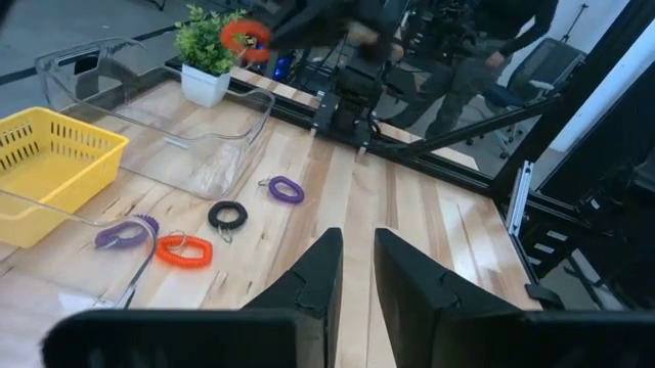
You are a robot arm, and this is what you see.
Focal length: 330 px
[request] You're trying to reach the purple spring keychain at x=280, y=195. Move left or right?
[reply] That's left.
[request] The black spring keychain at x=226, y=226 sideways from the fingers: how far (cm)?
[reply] Best guess: 14.1 centimetres to the left.
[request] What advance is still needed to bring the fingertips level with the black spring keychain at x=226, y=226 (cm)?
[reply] Roughly 27.8 centimetres ahead of the tips.
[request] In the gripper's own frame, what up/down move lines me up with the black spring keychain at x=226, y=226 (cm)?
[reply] Shift 13.3 centimetres down.
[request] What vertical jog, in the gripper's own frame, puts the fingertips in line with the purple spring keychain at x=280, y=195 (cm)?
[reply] It's 12.6 centimetres down.
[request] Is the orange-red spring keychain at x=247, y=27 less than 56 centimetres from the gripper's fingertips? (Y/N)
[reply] Y
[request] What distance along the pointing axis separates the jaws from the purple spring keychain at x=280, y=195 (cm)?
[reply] Roughly 36.7 centimetres.
